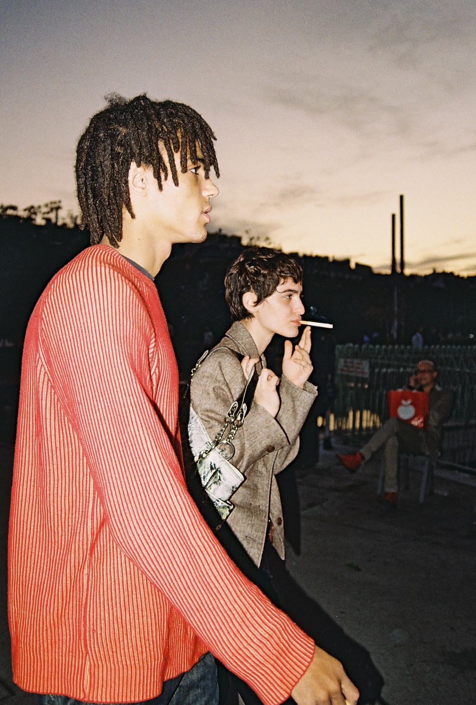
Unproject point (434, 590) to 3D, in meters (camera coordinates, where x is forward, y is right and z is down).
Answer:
(4.52, 1.51, 1.82)

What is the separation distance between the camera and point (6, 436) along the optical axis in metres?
10.4

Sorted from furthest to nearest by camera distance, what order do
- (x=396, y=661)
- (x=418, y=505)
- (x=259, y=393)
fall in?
(x=418, y=505), (x=396, y=661), (x=259, y=393)

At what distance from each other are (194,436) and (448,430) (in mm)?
9264

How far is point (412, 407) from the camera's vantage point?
22.3 ft

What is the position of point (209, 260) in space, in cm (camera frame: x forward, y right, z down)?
(3206, -158, -514)

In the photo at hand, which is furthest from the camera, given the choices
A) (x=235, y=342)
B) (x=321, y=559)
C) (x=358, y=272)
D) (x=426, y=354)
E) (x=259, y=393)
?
(x=358, y=272)

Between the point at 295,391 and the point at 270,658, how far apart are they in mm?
1727

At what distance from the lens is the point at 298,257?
3952cm

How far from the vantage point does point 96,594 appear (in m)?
1.10

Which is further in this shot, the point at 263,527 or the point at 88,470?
the point at 263,527

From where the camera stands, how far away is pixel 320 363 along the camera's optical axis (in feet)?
30.7

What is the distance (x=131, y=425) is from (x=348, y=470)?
678cm

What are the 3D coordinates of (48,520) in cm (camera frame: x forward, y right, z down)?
(113, -37, 33)

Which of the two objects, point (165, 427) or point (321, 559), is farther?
point (321, 559)

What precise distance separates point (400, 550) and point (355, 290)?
137 feet

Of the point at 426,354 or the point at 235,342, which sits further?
the point at 426,354

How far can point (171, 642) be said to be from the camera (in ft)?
4.03

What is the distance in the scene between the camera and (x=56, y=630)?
113cm

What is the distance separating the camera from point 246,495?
233 cm

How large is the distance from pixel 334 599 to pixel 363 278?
43451 mm

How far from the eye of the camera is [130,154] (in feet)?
4.38

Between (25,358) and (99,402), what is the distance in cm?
32
